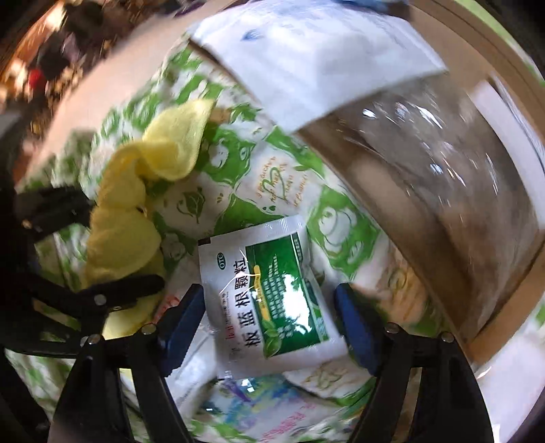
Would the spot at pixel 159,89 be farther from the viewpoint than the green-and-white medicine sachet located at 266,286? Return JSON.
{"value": true}

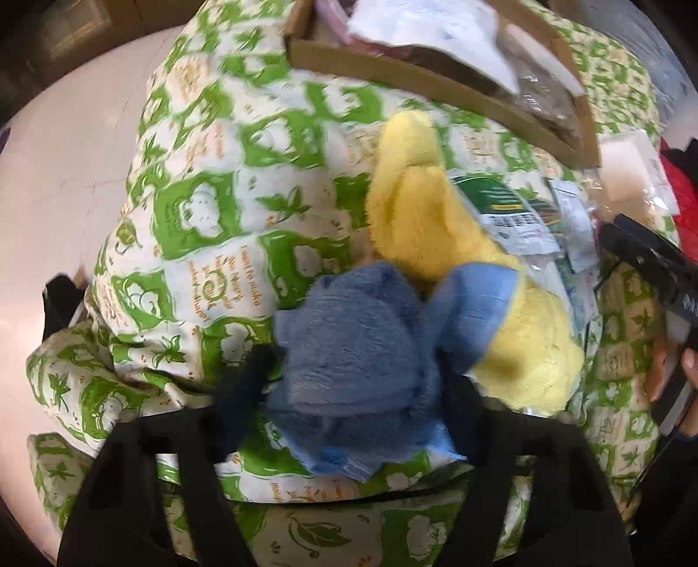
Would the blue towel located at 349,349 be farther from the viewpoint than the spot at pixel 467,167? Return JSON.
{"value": false}

